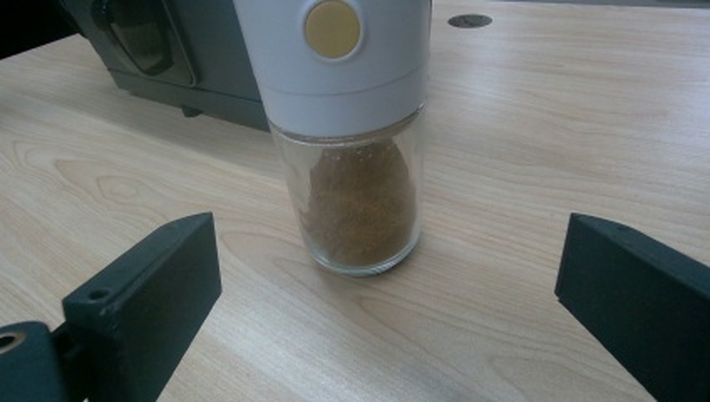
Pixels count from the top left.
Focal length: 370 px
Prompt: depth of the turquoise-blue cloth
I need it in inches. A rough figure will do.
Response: not visible

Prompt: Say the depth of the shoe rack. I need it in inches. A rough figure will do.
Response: not in this picture

Prompt: how far away is point (x=367, y=69) from point (x=37, y=248)
I need it in inches. A rough figure will do.
Response: approximately 9 inches

Prompt: what is distance of the shaker to the camera
I need it in inches. A rough figure will do.
Response: approximately 4 inches

Prompt: Work out how far point (x=225, y=77) is from the camera's viewpoint. I need it in inches. A rough figure will do.
Response: approximately 10 inches

